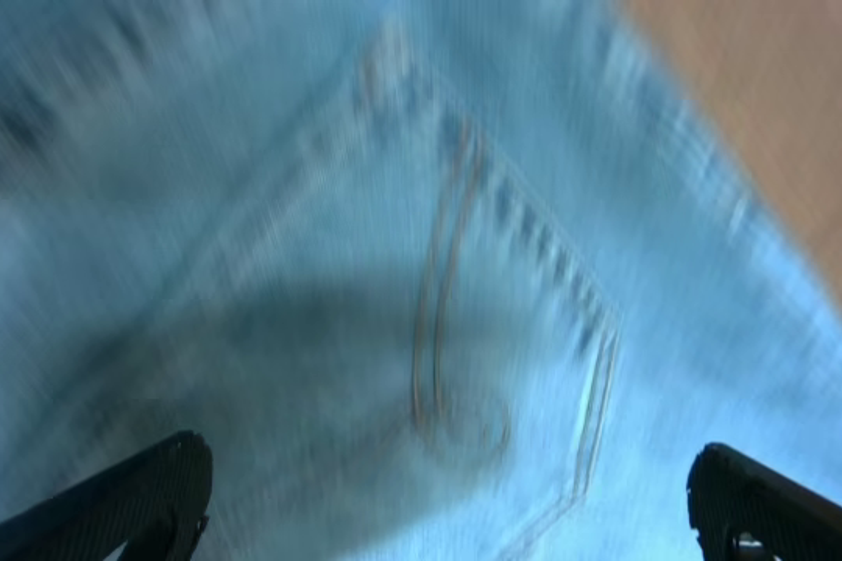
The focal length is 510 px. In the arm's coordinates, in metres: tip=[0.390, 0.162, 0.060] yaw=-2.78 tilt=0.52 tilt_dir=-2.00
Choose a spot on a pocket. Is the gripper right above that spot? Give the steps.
Pocket: pixel (378, 345)
Going straight down, the gripper lands at: (368, 371)
Offset right in the image ≈ 0.003 m
Offset up in the image ≈ 0.008 m
Image right, in the arm's axes = (cos(yaw), sin(yaw)) = (cos(-2.78), sin(-2.78)) = (-0.935, -0.354)
Image up, in the arm's axes = (-sin(yaw), cos(yaw)) = (0.354, -0.935)
Move = offset right · image right + offset up · image up = 0.003 · (-0.935, -0.354) + 0.008 · (0.354, -0.935) = (0.000, -0.009) m
Goal = tip + move = (0.390, 0.162) + (0.000, -0.009) = (0.390, 0.153) m
Length of the move = √(0.000² + (-0.009)²) = 0.009 m
Lined up (within 0.02 m)? 0.009 < 0.02, so yes
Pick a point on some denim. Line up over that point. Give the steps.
Denim: pixel (370, 239)
Going straight down, the gripper lands at: (368, 371)
Offset right in the image ≈ 0.001 m
Offset up in the image ≈ 0.041 m
Image right, in the arm's axes = (cos(yaw), sin(yaw)) = (cos(-2.78), sin(-2.78)) = (-0.935, -0.354)
Image up, in the arm's axes = (-sin(yaw), cos(yaw)) = (0.354, -0.935)
Move = offset right · image right + offset up · image up = 0.001 · (-0.935, -0.354) + 0.041 · (0.354, -0.935) = (0.014, -0.039) m
Goal = tip + move = (0.390, 0.162) + (0.014, -0.039) = (0.404, 0.123) m
Length of the move = √(0.014² + (-0.039)²) = 0.041 m
Lined up already (within 0.02 m)? 0.041 ≥ 0.02, so no
